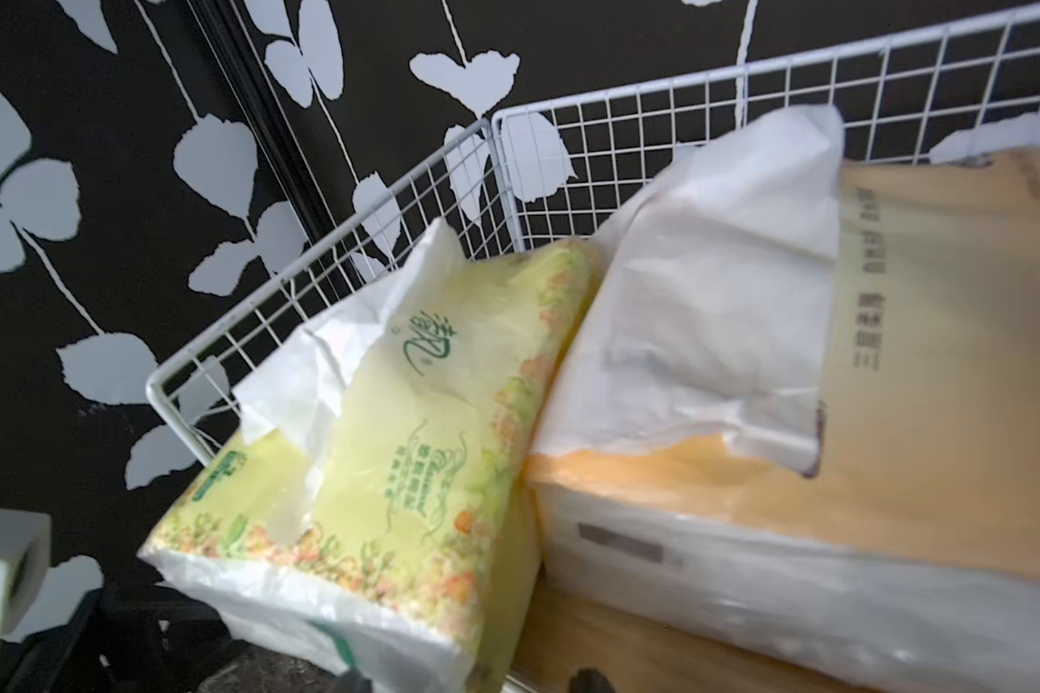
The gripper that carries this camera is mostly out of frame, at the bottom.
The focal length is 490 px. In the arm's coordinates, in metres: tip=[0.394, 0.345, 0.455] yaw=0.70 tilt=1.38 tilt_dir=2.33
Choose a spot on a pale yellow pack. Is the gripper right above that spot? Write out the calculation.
Pale yellow pack: at (413, 472)
Where the gripper would land: (465, 687)
Offset right in the image ≈ -0.003 m
Offset up in the image ≈ 0.029 m
Image right, in the arm's axes = (cos(yaw), sin(yaw)) = (cos(0.70), sin(0.70)) = (0.765, 0.644)
Image up, in the arm's axes = (-sin(yaw), cos(yaw)) = (-0.644, 0.765)
Move = offset right × image right + offset up × image up = -0.003 × (0.765, 0.644) + 0.029 × (-0.644, 0.765) = (-0.021, 0.020) m
Goal = tip + move = (0.394, 0.345) + (-0.021, 0.020) = (0.373, 0.365) m
Distance to move = √((-0.021)² + 0.020²) = 0.029 m
Lined up (within 0.02 m)? 0.029 ≥ 0.02, so no
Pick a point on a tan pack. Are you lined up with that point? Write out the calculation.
Tan pack: at (902, 383)
Where the gripper would land: (465, 687)
Offset right in the image ≈ 0.088 m
Offset up in the image ≈ 0.029 m
Image right, in the arm's axes = (cos(yaw), sin(yaw)) = (cos(0.70), sin(0.70)) = (0.765, 0.644)
Image up, in the arm's axes = (-sin(yaw), cos(yaw)) = (-0.644, 0.765)
Move = offset right × image right + offset up × image up = 0.088 × (0.765, 0.644) + 0.029 × (-0.644, 0.765) = (0.049, 0.079) m
Goal = tip + move = (0.394, 0.345) + (0.049, 0.079) = (0.443, 0.424) m
Distance to move = √(0.049² + 0.079²) = 0.093 m
Lined up (within 0.02 m)? 0.093 ≥ 0.02, so no
